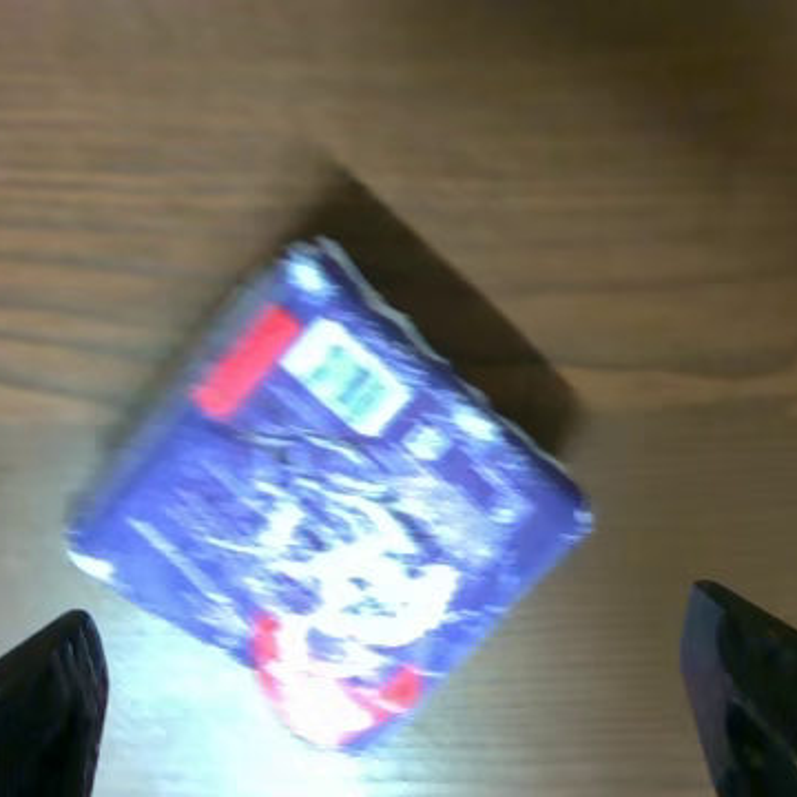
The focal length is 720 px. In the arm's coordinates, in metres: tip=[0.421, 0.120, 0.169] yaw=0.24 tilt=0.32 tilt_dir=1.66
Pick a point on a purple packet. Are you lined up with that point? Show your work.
Purple packet: at (326, 512)
Where the gripper would land: (353, 468)
Offset right in the image ≈ -0.008 m
Offset up in the image ≈ -0.012 m
Image right, in the arm's axes = (cos(yaw), sin(yaw)) = (cos(0.24), sin(0.24)) = (0.971, 0.238)
Image up, in the arm's axes = (-sin(yaw), cos(yaw)) = (-0.238, 0.971)
Move = offset right · image right + offset up · image up = -0.008 · (0.971, 0.238) + (-0.012) · (-0.238, 0.971) = (-0.005, -0.014) m
Target = tip + move = (0.421, 0.120) + (-0.005, -0.014) = (0.416, 0.106) m
Length of the move = √((-0.005)² + (-0.014)²) = 0.015 m
Lined up (within 0.02 m)? 0.015 < 0.02, so yes
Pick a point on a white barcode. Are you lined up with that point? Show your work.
White barcode: at (326, 361)
Where the gripper would land: (353, 468)
Offset right in the image ≈ -0.009 m
Offset up in the image ≈ 0.032 m
Image right, in the arm's axes = (cos(yaw), sin(yaw)) = (cos(0.24), sin(0.24)) = (0.971, 0.238)
Image up, in the arm's axes = (-sin(yaw), cos(yaw)) = (-0.238, 0.971)
Move = offset right · image right + offset up · image up = -0.009 · (0.971, 0.238) + 0.032 · (-0.238, 0.971) = (-0.016, 0.029) m
Target = tip + move = (0.421, 0.120) + (-0.016, 0.029) = (0.405, 0.149) m
Length of the move = √((-0.016)² + 0.029²) = 0.033 m
Lined up (within 0.02 m)? 0.033 ≥ 0.02, so no
